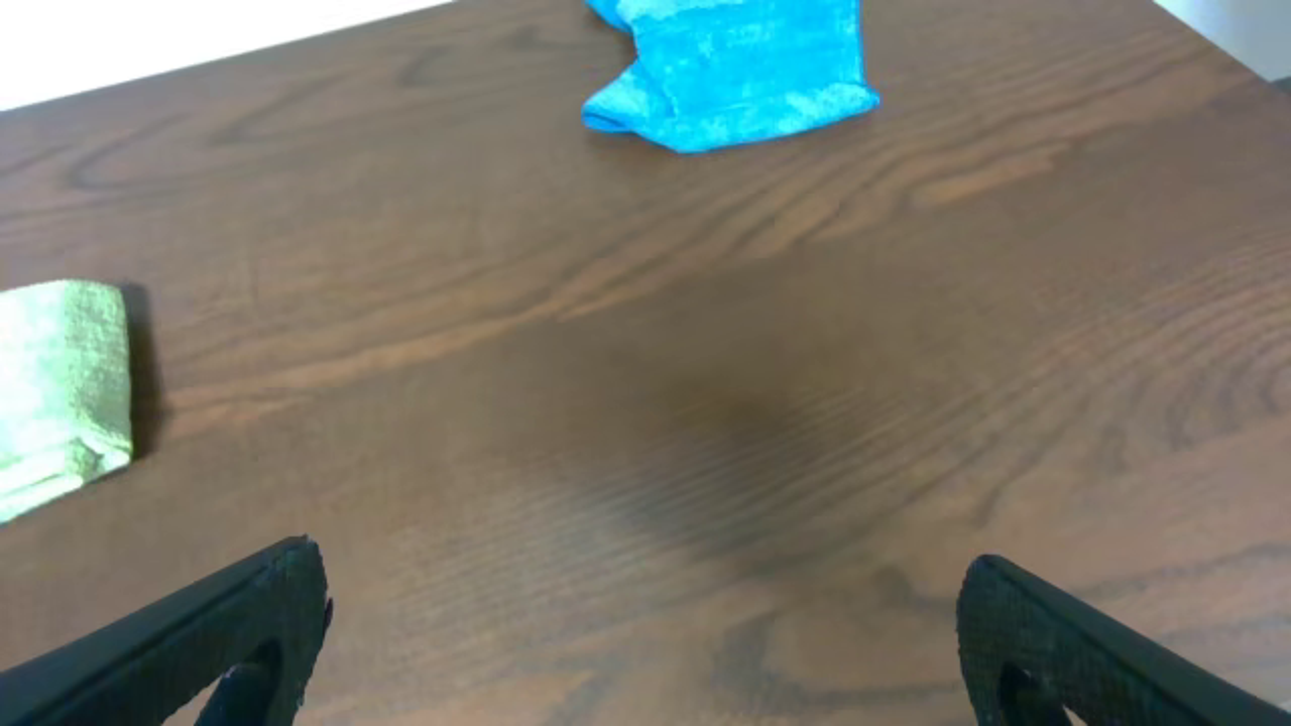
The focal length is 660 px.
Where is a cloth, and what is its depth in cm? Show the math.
Pixel: (747, 73)
Edges: (620, 76), (862, 76)
Apparent size = 862 - 620 = 242 px
Physical size: about 16.6 cm
Depth = focal length * physical size / apparent size = 660 * 16.6 / 242 = 45.3 cm
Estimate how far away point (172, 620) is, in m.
0.07
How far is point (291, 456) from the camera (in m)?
0.33
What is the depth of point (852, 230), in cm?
39.0
